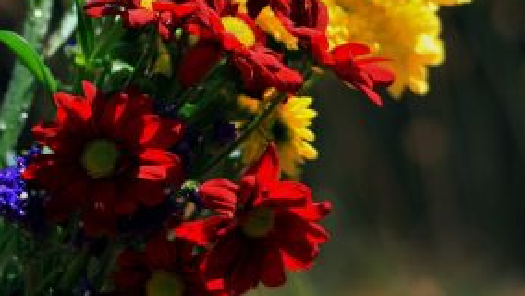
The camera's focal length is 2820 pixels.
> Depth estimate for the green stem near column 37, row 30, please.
Looks like 1227 millimeters.
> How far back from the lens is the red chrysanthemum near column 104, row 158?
Roughly 1022 millimeters.
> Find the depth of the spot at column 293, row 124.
I'd estimate 1131 millimeters.
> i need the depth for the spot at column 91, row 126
1030 millimeters.
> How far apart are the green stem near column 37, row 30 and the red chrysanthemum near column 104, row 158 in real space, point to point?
Roughly 211 millimeters in a straight line.
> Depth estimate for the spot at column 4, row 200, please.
The spot at column 4, row 200 sits about 1039 millimeters away.
